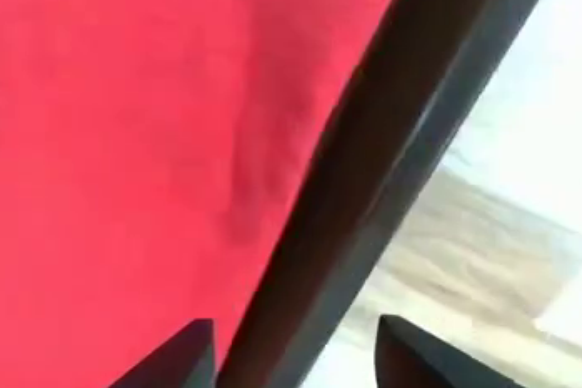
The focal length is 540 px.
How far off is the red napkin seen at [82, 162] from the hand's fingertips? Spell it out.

seven centimetres

